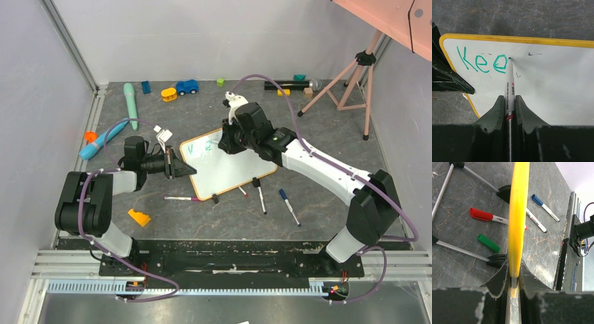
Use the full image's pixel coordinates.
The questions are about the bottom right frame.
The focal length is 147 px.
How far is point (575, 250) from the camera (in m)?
0.512
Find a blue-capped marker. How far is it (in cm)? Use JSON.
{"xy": [544, 206], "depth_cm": 43.6}
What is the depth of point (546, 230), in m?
0.401
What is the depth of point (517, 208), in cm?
7.4
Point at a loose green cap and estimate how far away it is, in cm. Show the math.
Pixel: (488, 243)
Opposite edges: (478, 235), (499, 251)
Apparent span = sqrt((499 - 478)^2 + (251 - 235)^2) = 26 px
True span ≈ 4.6 cm
Distance = focal length * true span / apparent span = 147 * 4.6 / 26 = 26.0 cm
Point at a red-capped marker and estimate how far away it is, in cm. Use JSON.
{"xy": [484, 215], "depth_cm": 25.0}
